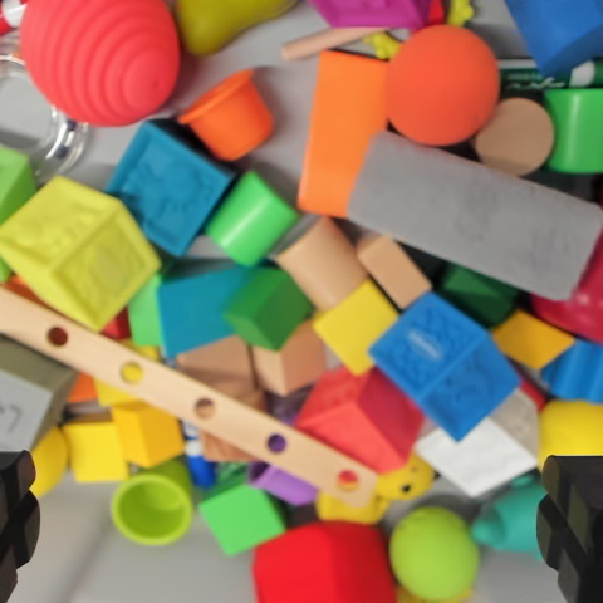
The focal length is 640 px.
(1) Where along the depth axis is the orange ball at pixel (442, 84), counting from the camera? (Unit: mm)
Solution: About 319 millimetres
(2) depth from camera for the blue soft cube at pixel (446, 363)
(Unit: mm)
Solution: About 340 millimetres
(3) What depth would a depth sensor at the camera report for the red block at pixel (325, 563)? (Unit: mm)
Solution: About 415 millimetres
